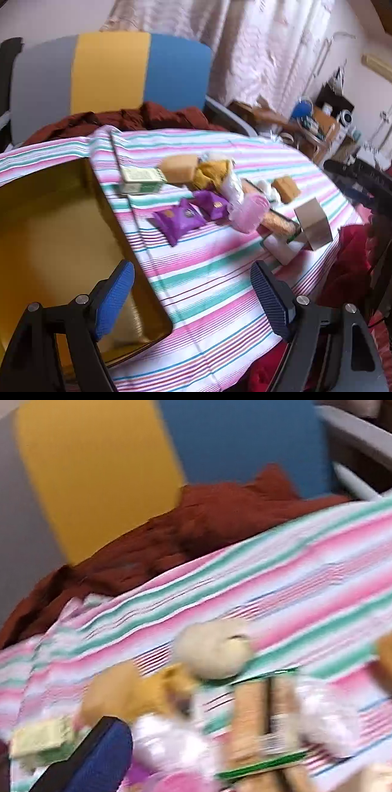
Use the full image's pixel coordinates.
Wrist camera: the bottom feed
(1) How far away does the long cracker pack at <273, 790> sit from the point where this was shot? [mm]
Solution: 231 millimeters
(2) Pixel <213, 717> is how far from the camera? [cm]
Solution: 33.2 centimeters
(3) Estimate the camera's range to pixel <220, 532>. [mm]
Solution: 541 millimeters
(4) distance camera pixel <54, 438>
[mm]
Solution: 951 millimeters
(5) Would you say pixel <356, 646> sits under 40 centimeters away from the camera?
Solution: Yes
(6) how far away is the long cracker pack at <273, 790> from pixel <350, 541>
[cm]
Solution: 30.5 centimeters
